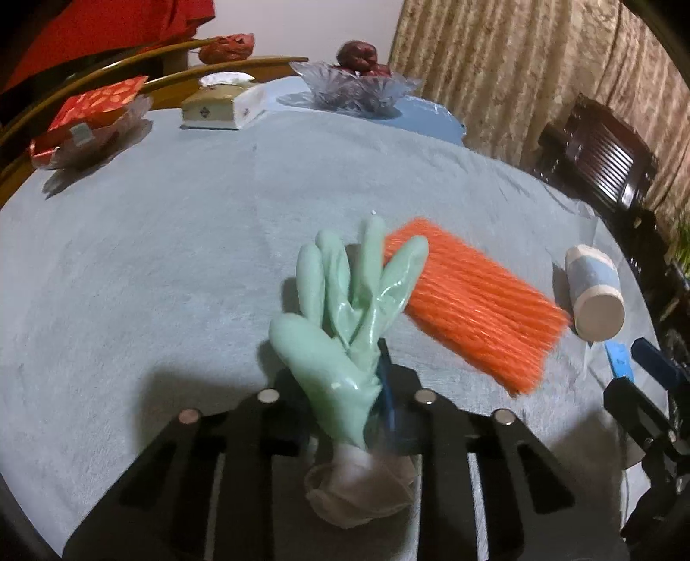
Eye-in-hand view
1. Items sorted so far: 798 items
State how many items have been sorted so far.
798 items
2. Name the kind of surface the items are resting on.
A cloth-covered table
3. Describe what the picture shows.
A black gripper holds a pale green rubber glove over a table with a grey-blue cover, with an orange ribbed cloth, a white cylindrical container and a glass bowl also on the table.
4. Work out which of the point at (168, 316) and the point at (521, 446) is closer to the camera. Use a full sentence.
Weighing the point at (168, 316) against the point at (521, 446) for camera distance, the nearer is the point at (521, 446).
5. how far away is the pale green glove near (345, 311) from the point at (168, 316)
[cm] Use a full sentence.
The Euclidean distance from the point at (168, 316) to the pale green glove near (345, 311) measures 10.4 centimeters.
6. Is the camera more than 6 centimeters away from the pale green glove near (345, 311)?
Yes.
